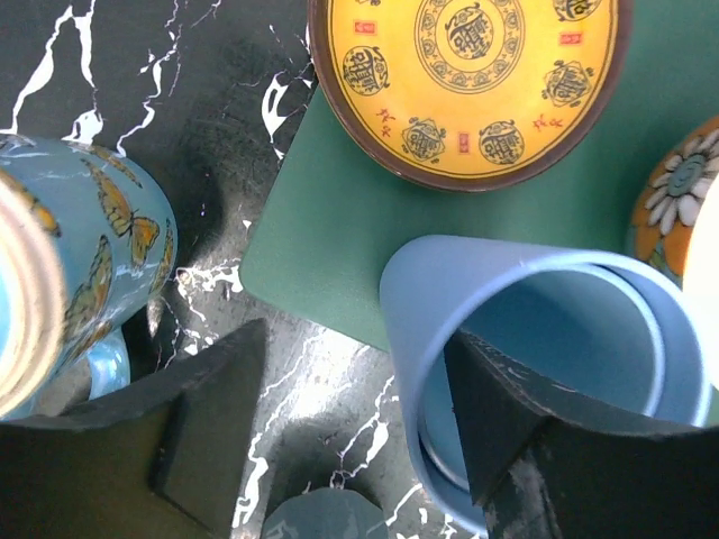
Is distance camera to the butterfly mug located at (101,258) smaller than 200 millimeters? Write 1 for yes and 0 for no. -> 1
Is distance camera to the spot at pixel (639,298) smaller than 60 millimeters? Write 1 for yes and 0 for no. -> 0
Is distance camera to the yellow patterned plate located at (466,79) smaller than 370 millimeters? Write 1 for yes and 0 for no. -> 1
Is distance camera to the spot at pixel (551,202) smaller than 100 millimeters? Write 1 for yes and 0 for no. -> 0
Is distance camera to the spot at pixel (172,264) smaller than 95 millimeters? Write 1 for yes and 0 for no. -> 0
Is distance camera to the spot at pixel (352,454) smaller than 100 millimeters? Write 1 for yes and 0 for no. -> 0
